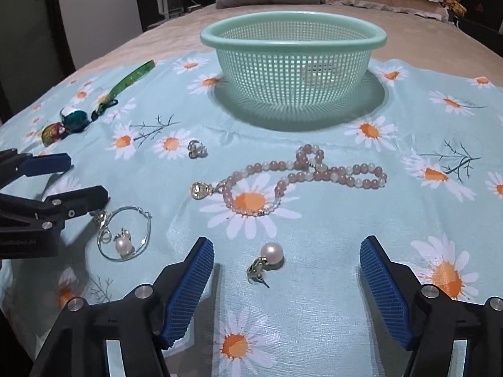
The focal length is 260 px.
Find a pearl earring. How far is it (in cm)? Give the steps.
Pixel: (271, 254)
Opposite edges: (255, 282), (276, 242)
Span in the image = sqrt((276 - 255)^2 + (282 - 242)^2) = 45 px
Actual span: about 2.4 cm
Distance = focal length * actual span / span in the image = 260 * 2.4 / 45 = 13.9 cm
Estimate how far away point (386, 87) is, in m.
0.287
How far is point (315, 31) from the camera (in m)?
0.334
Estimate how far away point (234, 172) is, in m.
0.191
